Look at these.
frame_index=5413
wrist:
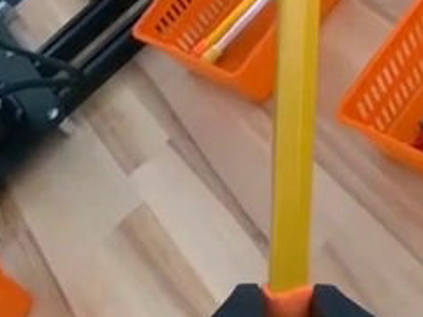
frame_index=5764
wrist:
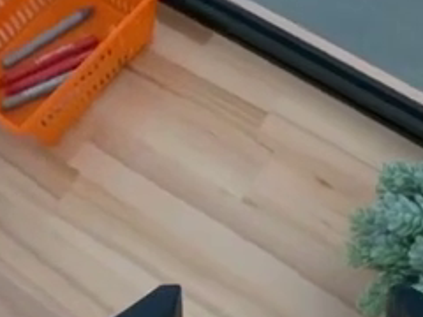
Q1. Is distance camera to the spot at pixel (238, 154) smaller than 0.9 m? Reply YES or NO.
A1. YES.

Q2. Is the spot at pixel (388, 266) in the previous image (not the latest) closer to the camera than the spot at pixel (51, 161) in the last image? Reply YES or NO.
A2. YES.

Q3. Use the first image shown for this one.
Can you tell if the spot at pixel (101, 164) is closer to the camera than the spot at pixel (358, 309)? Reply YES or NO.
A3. NO.

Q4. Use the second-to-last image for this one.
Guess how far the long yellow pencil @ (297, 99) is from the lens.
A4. 0.098 m.

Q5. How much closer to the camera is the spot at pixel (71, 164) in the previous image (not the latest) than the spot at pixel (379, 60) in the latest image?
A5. 0.885 m.

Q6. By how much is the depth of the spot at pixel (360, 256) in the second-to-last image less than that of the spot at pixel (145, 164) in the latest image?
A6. 0.077 m.

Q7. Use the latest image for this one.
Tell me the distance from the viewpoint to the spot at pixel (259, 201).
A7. 0.411 m.

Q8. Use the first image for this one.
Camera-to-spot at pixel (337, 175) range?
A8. 0.386 m.

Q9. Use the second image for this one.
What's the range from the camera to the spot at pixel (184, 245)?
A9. 0.401 m.

